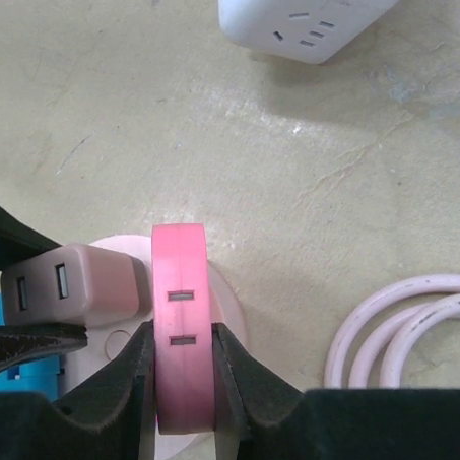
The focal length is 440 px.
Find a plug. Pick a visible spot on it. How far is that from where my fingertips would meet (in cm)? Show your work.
Where the fingertips would meet: at (186, 328), depth ≈ 14.8 cm
Plug: at (68, 286), depth ≈ 15.1 cm
Forward = object depth - fingertip depth = 15.1 - 14.8 = 0.3 cm
Right of the fingertips ≈ -4.1 cm
Down from the fingertips ≈ -1.3 cm
Straight-line distance = √(forward² + right² + down²) = √(0.3² + (-4.1)² + (-1.3)²) = 4.3 cm
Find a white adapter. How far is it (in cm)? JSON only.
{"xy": [299, 29], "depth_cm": 17.7}
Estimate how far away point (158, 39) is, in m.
0.244
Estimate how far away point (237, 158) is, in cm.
21.5
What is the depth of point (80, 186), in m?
0.249
